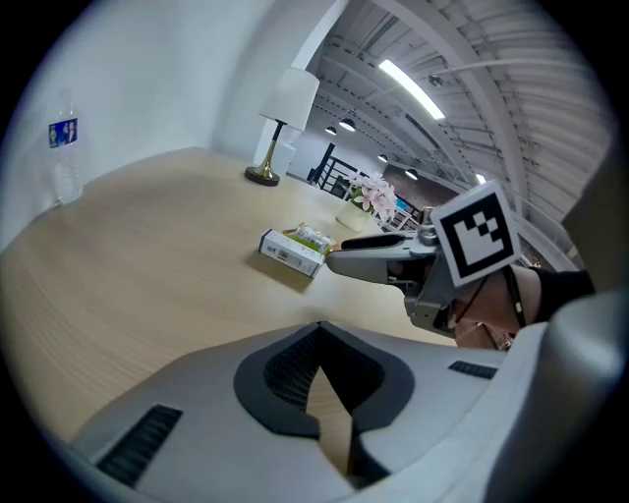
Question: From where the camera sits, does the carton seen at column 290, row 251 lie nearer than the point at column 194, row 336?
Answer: Nope.

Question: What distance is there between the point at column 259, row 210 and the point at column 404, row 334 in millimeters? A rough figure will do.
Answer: 401

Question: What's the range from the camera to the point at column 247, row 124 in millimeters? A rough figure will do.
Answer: 709

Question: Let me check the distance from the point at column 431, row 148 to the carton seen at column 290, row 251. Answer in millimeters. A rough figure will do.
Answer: 5339

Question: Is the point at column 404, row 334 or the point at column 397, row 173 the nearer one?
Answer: point at column 404, row 334

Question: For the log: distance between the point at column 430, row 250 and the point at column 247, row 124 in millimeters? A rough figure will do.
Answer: 1112

